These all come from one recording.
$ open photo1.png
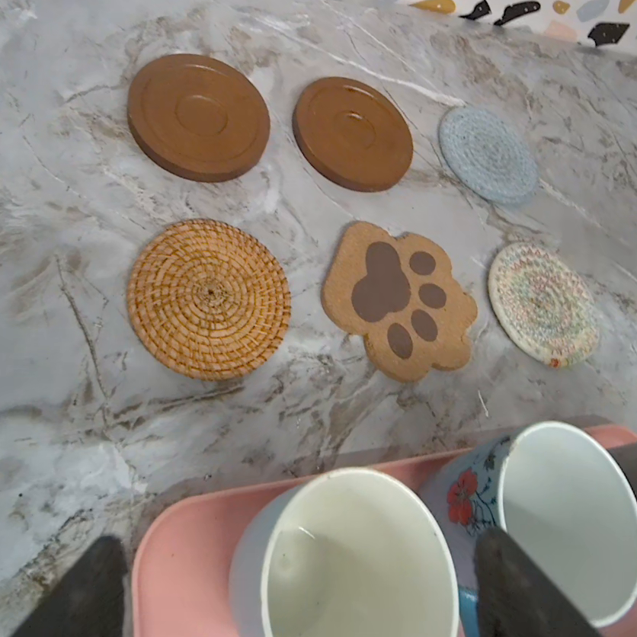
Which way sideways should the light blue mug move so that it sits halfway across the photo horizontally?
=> Left.
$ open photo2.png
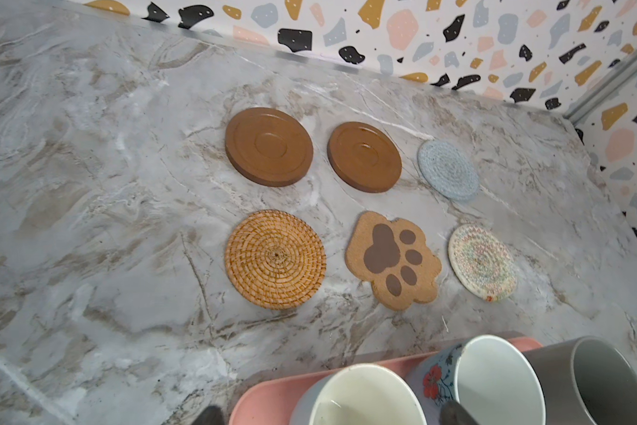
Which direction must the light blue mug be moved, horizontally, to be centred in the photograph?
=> Left.
